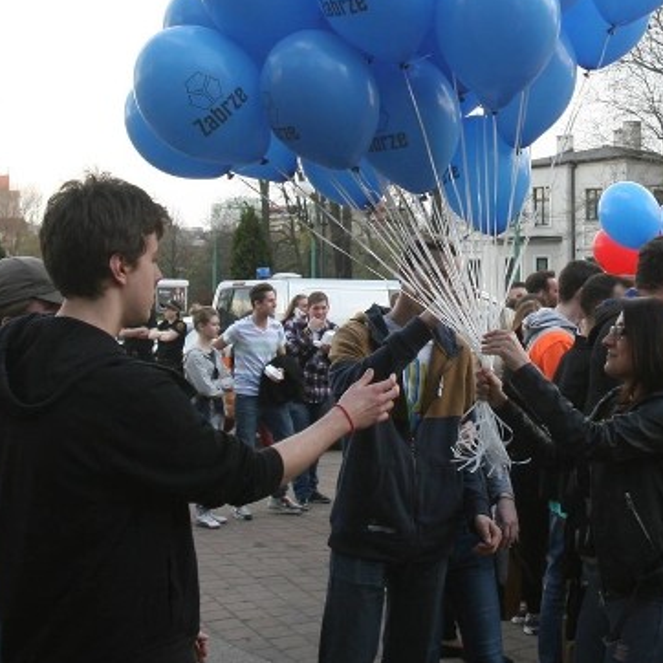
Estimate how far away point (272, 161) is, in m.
5.36
